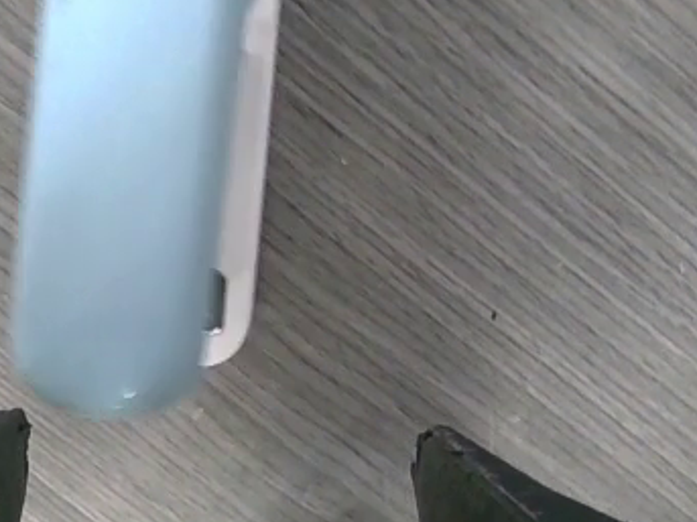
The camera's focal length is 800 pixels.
Query: What's the distance to the surface at 322,66 from the camera position?
Result: about 0.159 m
Query: Distance between the surface at 322,66 and the surface at 653,120 please
Result: about 0.063 m
Query: For my depth test, please say which of the surface at 431,265 and the surface at 169,100 is the farther object.
Result: the surface at 431,265
Query: The surface at 565,216 or the surface at 161,236: which one is farther away from the camera?
Result: the surface at 565,216
Query: Quick one: depth of the surface at 653,120?
Result: about 0.162 m
Query: From this vantage point, how far off is the surface at 407,328?
Result: about 0.169 m
